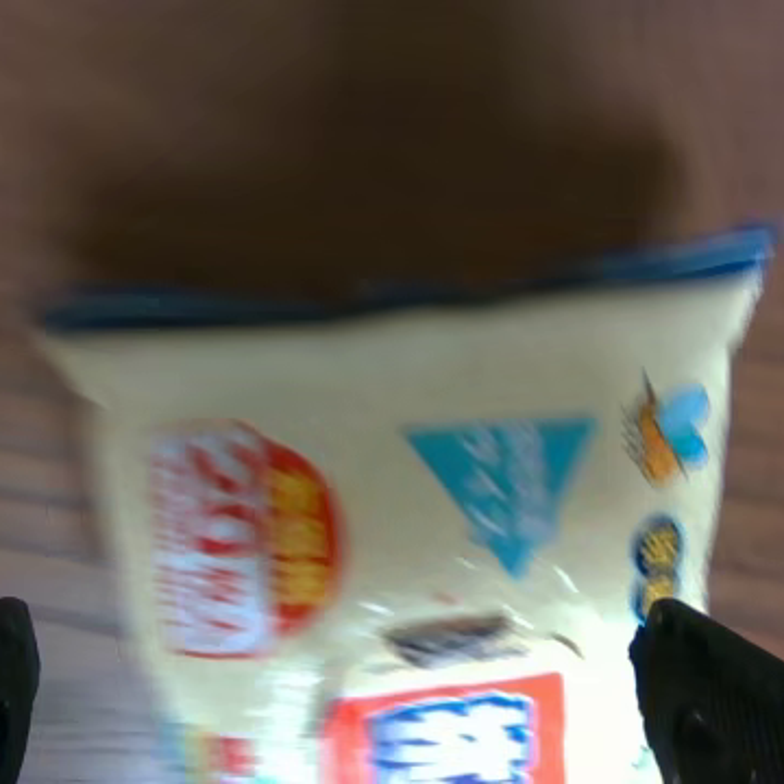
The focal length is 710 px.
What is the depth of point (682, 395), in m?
0.13
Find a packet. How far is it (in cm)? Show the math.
Location: (408, 471)
Edge pixels: (118, 560), (716, 502)
Apparent size = sqrt((716 - 118)**2 + (560 - 502)**2) = 601 px
Physical size ~ 11.8 cm
Depth = focal length * physical size / apparent size = 710 * 11.8 / 601 = 13.9 cm
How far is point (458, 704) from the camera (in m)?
0.13
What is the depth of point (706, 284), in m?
0.13
